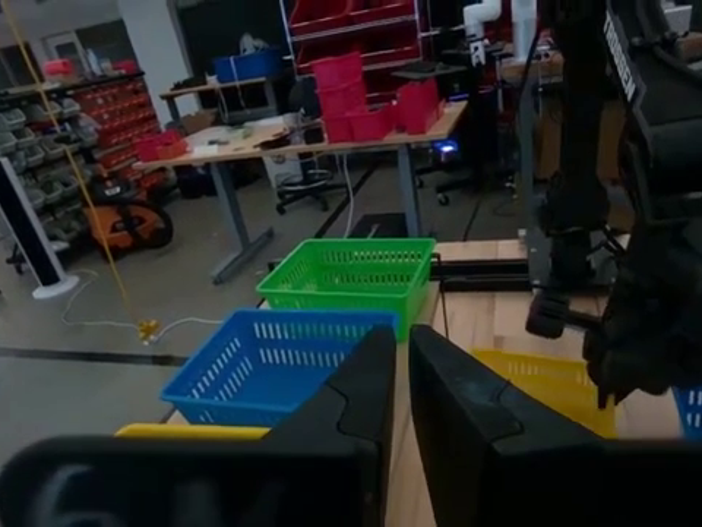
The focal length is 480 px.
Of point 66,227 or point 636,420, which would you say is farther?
point 66,227

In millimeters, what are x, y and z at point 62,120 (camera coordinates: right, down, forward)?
(-2333, -1153, 3873)

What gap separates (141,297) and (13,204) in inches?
42.44

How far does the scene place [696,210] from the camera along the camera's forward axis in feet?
1.073

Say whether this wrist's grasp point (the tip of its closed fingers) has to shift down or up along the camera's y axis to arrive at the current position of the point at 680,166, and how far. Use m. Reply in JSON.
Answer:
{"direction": "up", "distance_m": 0.090}

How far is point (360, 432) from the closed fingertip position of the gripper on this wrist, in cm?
5.1

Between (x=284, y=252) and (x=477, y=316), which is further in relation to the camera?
(x=284, y=252)

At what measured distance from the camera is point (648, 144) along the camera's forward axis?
335 millimetres

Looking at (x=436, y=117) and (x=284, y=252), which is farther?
(x=284, y=252)

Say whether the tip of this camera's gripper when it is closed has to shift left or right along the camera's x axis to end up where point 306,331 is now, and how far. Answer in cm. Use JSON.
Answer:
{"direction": "left", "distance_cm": 4.9}

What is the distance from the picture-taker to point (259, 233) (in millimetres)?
3516

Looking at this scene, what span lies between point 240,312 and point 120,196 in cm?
362.7

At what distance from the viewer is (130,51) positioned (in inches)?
198.12

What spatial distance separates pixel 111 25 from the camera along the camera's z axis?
16.138 feet

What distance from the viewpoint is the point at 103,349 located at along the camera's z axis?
2.469 m

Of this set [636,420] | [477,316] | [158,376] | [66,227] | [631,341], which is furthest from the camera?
[66,227]

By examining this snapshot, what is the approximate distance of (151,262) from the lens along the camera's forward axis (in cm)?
340.7

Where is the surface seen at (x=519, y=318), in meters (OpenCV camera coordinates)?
(0.243, 0.079, 0.672)

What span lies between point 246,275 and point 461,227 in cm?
136.5

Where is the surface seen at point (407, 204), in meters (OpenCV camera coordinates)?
(0.315, -0.329, 2.639)

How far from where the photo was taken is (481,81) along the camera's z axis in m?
3.044

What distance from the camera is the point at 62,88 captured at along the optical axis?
380.5 centimetres

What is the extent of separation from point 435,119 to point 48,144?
2951 mm

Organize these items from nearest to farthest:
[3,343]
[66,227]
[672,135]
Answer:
[672,135] < [3,343] < [66,227]

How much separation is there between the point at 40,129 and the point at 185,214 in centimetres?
121.3

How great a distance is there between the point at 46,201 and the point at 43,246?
494 mm

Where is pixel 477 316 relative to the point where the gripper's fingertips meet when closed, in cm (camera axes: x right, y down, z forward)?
(17.4, 5.9, 58.5)
